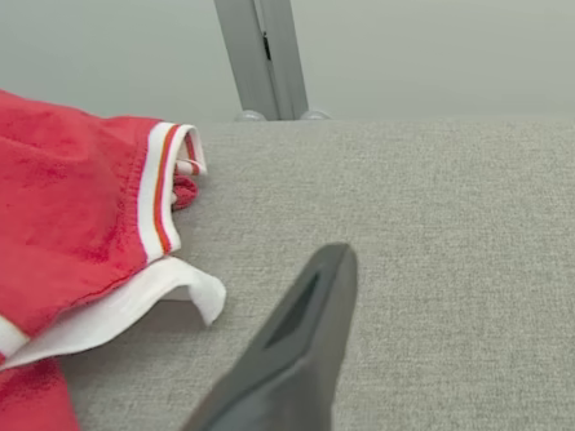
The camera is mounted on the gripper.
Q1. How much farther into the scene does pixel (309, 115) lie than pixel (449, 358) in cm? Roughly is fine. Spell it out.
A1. Fifty-one centimetres.

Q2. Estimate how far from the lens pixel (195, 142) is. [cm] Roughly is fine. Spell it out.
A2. Thirty-six centimetres.

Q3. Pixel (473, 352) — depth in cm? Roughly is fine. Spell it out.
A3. Twenty-three centimetres.

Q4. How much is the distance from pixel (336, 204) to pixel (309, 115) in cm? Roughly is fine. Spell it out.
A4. Forty-three centimetres.

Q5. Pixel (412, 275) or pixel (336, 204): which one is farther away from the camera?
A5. Pixel (336, 204).

